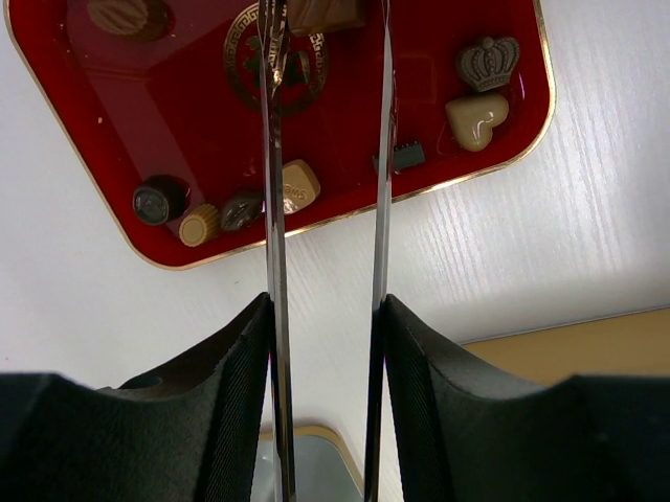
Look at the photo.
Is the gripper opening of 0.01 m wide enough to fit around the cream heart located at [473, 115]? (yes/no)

No.

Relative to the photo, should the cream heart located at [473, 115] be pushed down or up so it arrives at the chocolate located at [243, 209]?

Down.

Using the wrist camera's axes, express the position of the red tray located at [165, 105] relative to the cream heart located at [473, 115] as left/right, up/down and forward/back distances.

0.16 m to the left, 0.02 m up and 0.03 m forward.

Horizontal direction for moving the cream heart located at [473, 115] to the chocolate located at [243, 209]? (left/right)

Left.

